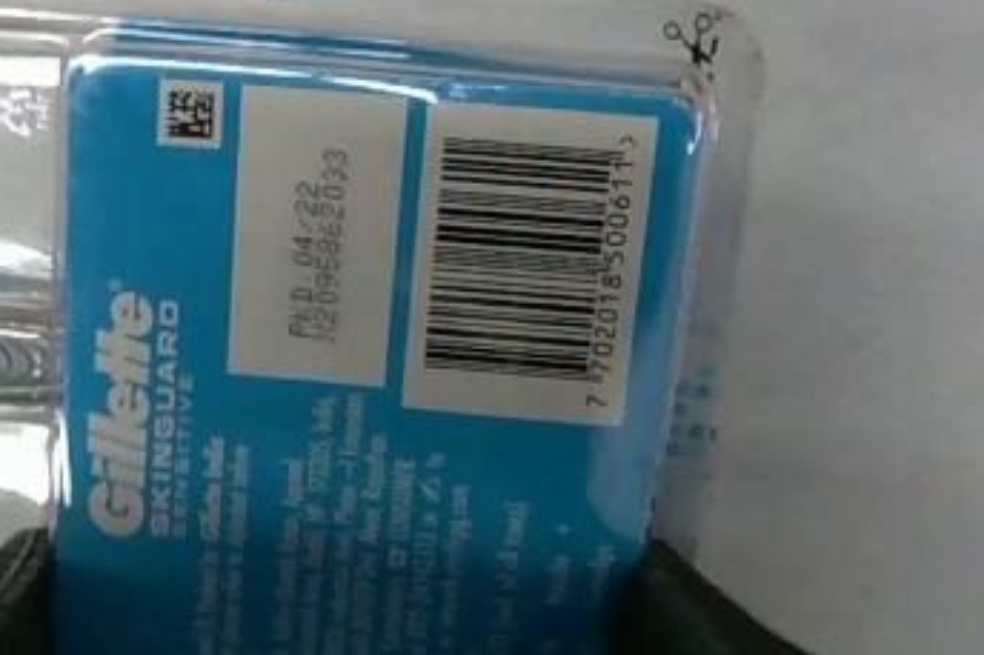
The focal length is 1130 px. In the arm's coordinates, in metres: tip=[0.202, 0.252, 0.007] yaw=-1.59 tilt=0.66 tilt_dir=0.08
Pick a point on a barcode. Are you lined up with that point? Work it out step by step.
Barcode: pixel (533, 218)
Going straight down, the gripper lands at: (329, 544)
Error right in the image ≈ 0.023 m
Error up in the image ≈ 0.044 m
Image right, in the arm's axes = (cos(yaw), sin(yaw)) = (cos(-1.59), sin(-1.59)) = (-0.019, -1.000)
Image up, in the arm's axes = (-sin(yaw), cos(yaw)) = (1.000, -0.019)
Move = error right × image right + error up × image up = 0.023 × (-0.019, -1.000) + 0.044 × (1.000, -0.019) = (0.044, -0.024) m
Target = tip + move = (0.202, 0.252) + (0.044, -0.024) = (0.246, 0.228) m
Length of the move = √(0.044² + (-0.024)²) = 0.050 m
Lined up (within 0.02 m)? 0.050 ≥ 0.02, so no
